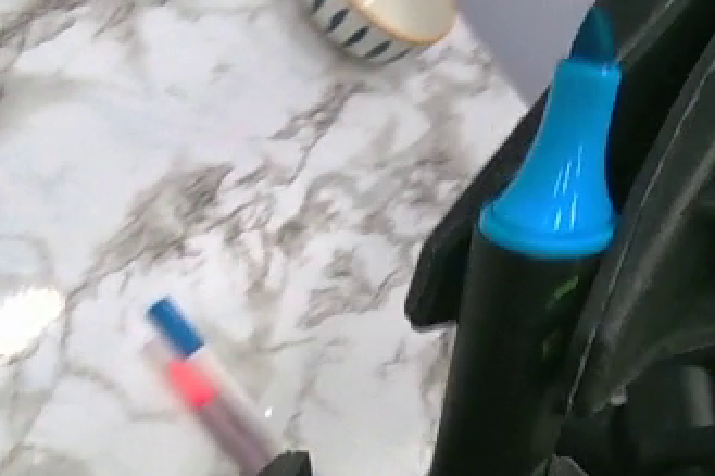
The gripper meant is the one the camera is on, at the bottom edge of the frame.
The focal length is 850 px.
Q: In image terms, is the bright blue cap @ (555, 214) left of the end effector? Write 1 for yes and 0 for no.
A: 0
